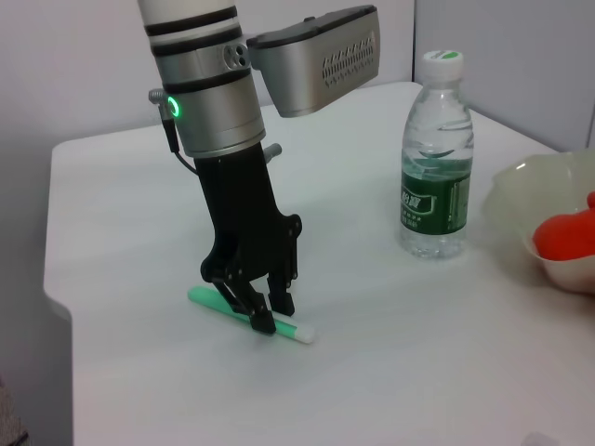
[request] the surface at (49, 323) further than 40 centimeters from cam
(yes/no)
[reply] Yes
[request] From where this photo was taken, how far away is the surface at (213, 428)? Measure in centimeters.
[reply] That's 36.6 centimeters.
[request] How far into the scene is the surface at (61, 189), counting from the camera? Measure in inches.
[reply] It's 27.4 inches away.
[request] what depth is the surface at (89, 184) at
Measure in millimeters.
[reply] Maybe 701 millimeters.
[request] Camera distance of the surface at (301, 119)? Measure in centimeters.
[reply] Depth: 85.6 centimeters.
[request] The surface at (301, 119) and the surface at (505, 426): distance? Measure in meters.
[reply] About 0.592 meters, straight-line.
